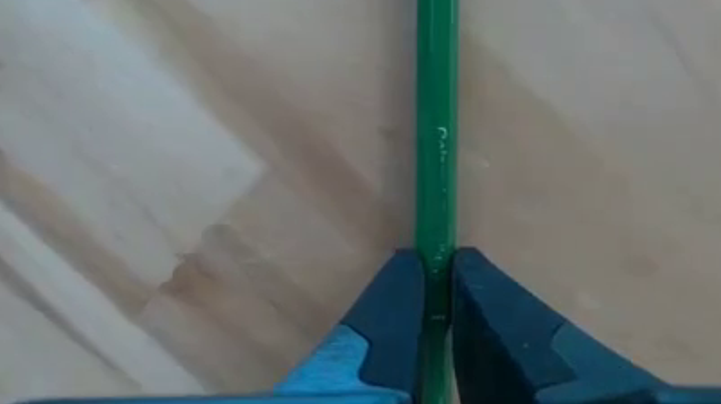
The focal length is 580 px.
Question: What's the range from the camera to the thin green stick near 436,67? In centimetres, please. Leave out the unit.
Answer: 10.1

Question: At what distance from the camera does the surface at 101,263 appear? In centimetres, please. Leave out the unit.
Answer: 12.1

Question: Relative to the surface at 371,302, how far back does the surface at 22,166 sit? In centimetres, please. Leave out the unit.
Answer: 3.7

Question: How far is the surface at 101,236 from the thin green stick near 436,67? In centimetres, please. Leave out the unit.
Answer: 7.5

